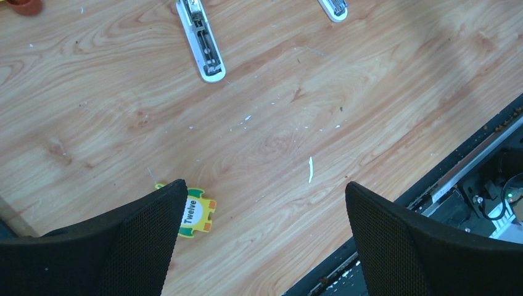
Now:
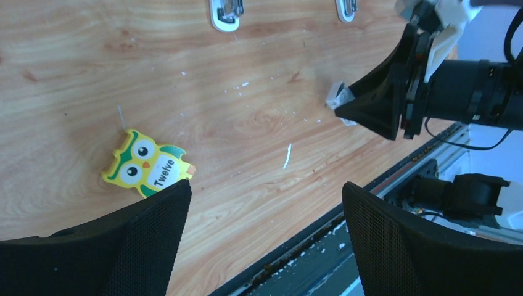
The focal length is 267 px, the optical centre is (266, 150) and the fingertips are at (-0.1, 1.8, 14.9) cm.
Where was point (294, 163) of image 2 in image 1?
[321, 174]
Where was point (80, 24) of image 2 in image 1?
[110, 120]
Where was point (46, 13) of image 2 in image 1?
[89, 120]
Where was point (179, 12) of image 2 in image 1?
[175, 82]
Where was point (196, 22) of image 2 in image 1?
[191, 83]
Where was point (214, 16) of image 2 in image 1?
[202, 74]
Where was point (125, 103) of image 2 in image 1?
[152, 165]
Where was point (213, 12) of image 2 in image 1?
[201, 71]
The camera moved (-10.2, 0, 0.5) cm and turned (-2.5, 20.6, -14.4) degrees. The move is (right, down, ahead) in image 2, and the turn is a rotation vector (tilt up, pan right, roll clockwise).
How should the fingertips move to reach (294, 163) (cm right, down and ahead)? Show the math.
In image 1: (321, 174)
Lens distortion: small
Without the rotation = (321, 174) rotated by (2.5, -20.6, 14.4) degrees = (219, 163)
Shift in x = 219 - 294 = -75 px
Pixels from centre = 219 - 266 = -47 px
Depth = (focal length × move right - pixels from centre × move ahead) / shift = (267 × (-10.2) - (-47) × 0.5) / (-75) = (-2723.4 - (-23.5)) / (-75) = -2699.9 / (-75) = 36.0 cm
Right of the camera = (x - centre x) × depth / focal length = (294 - 266) × 36.0 / 267 = 3.8 cm
Down from the camera = (y - centre y) × depth / focal length = (163 - 150) × 36.0 / 267 = 1.8 cm
Offset = (right, down, depth) - fingertips = (3.8, 1.8, 36.0) - (-0.1, 1.8, 14.9) = (3.9, 0.0, 21.1) cm
Between the fingers? no
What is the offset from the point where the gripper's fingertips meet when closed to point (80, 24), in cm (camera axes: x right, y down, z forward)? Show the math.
In image 1: (110, 120)
Lens distortion: small
Without the rotation = (110, 120) rotated by (2.5, -20.6, 14.4) degrees = (-43, 28)
Shift in x = -43 - 80 = -123 px
Pixels from centre = -43 - 266 = -309 px
Depth = (focal length × move right - pixels from centre × move ahead) / shift = (267 × (-10.2) - (-309) × 0.5) / (-123) = (-2723.4 - (-154.5)) / (-123) = -2568.9 / (-123) = 20.9 cm
Right of the camera ≈ -14.8 cm
Down from the camera ≈ -10.0 cm
Offset = (right, down, depth) - fingertips = (-14.8, -10.0, 20.9) - (-0.1, 1.8, 14.9) = (-14.7, -11.8, 6.0) cm
Between the fingers? no
